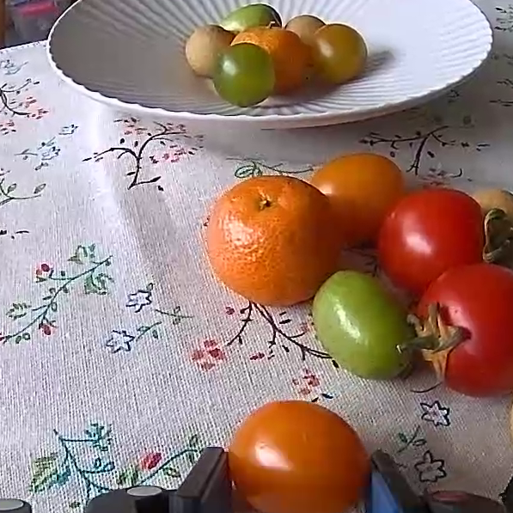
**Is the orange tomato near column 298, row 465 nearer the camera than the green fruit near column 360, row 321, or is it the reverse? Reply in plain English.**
The nearer to the camera, of the orange tomato near column 298, row 465 and the green fruit near column 360, row 321, is the orange tomato.

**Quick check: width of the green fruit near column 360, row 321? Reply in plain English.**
The width of the green fruit near column 360, row 321 is 33 mm.

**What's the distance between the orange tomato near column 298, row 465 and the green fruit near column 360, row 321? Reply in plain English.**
Straight-line distance, the orange tomato near column 298, row 465 to the green fruit near column 360, row 321: 49 mm.

